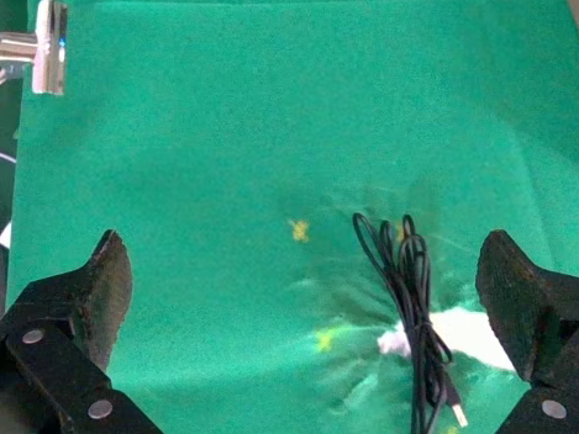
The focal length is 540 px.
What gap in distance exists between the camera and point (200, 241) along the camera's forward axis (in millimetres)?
338

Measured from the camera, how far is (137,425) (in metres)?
0.077

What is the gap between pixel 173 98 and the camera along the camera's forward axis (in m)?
0.368

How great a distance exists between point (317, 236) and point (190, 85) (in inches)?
5.42

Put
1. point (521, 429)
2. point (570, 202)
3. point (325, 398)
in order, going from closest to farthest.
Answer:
point (521, 429), point (325, 398), point (570, 202)

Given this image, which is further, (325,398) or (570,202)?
(570,202)

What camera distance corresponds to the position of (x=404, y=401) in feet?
1.059

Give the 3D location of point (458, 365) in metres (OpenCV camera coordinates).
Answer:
(0.103, 0.091, 0.333)

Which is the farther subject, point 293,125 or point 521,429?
point 293,125

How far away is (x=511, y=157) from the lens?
0.385 metres

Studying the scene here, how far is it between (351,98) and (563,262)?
18.0 cm

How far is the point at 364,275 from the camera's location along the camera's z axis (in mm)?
345

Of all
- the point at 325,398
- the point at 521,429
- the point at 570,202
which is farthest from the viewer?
the point at 570,202

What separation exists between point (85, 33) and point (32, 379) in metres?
0.343

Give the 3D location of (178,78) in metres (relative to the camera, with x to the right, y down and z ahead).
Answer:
(-0.078, -0.097, 0.373)

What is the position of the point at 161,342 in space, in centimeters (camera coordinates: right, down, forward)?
(-7.6, 7.4, 31.6)

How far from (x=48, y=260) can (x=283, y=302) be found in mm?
146

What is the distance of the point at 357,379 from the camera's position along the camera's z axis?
1.061ft

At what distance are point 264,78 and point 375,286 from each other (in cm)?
16.4

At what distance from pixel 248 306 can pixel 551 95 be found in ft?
0.899

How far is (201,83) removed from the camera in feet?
1.226

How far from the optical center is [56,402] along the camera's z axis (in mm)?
82
